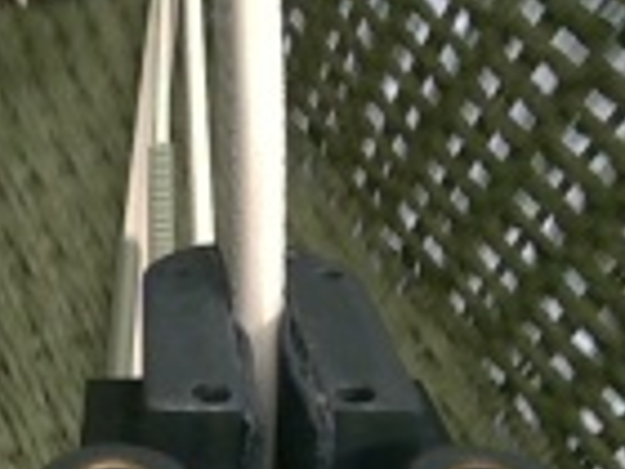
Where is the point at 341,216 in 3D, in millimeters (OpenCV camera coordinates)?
(8, -5, 305)

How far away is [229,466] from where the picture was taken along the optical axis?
79mm

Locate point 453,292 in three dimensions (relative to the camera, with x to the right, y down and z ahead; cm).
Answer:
(3.8, 1.7, 28.3)

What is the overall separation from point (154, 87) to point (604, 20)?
0.144 meters

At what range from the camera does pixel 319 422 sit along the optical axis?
0.263 ft

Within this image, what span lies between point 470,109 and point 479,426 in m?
0.085

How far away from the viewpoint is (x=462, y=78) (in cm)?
25.3

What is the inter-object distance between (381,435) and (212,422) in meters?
0.014

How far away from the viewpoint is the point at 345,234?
30.2 centimetres

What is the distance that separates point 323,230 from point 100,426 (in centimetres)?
21.9

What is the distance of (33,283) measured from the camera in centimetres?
25.8

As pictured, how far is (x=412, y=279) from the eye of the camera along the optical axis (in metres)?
0.294

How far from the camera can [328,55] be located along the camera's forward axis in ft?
0.966

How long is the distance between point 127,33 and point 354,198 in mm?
97

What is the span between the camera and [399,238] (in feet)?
0.964

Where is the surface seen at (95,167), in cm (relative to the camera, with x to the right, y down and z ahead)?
(-6.6, -2.0, 28.8)

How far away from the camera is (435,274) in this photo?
0.286 metres
